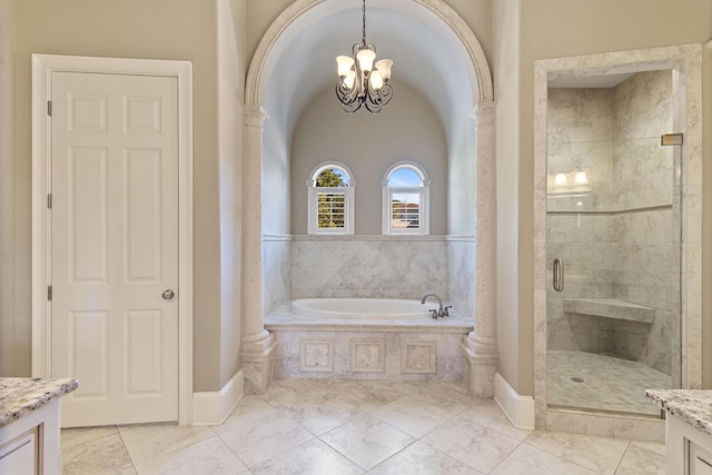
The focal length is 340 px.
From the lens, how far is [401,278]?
4.66 meters

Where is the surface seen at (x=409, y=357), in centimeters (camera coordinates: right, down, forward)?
(49, 108, 309)

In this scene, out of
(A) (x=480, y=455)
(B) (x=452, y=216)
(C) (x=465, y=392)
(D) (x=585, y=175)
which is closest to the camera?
(A) (x=480, y=455)

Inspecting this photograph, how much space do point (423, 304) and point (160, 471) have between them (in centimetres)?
297

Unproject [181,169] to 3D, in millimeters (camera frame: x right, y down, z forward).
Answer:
(-1184, -462, 2330)

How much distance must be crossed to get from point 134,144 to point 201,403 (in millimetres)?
1821

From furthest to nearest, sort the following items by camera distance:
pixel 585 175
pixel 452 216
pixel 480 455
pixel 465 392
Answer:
pixel 452 216 > pixel 585 175 > pixel 465 392 > pixel 480 455

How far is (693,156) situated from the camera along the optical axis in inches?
84.1

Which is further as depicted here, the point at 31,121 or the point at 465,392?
the point at 465,392

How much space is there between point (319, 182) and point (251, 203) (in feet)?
7.00

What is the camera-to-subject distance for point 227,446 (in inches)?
82.5

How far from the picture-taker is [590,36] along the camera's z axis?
223 centimetres

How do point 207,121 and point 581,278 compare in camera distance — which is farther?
point 581,278

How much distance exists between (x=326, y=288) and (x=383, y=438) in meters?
2.61

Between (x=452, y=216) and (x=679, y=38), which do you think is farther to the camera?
(x=452, y=216)

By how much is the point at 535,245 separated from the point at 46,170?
3.28 metres

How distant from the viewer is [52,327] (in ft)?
7.40

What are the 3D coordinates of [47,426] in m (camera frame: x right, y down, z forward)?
(-0.87, 0.53, 0.97)

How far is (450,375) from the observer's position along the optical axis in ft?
10.1

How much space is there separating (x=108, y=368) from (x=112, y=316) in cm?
35

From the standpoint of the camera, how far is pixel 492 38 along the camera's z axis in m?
2.77

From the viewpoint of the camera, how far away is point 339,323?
3129 millimetres

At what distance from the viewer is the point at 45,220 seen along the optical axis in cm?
226
